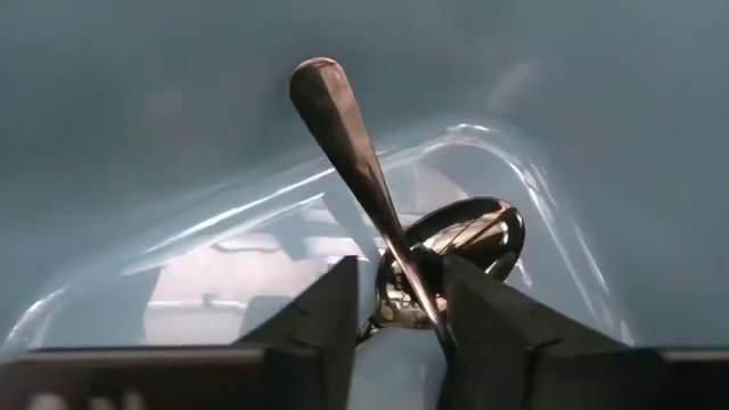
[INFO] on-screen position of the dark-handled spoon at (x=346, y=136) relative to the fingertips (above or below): above
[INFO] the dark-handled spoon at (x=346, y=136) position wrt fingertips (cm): left by 1.6, up by 3.9 and forward by 0.5
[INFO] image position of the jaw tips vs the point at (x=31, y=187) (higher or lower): lower
